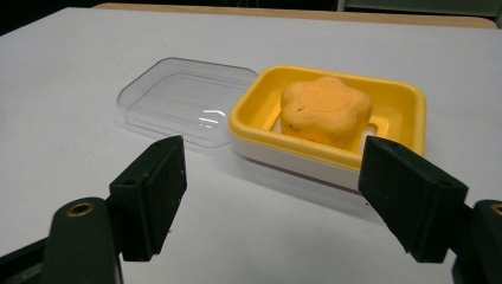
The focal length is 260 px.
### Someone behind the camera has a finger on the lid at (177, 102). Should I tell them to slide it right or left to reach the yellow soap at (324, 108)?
Right.

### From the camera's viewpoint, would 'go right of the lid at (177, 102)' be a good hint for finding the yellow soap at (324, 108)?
Yes.

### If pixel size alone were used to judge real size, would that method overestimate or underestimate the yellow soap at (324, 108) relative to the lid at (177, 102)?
Overestimate.

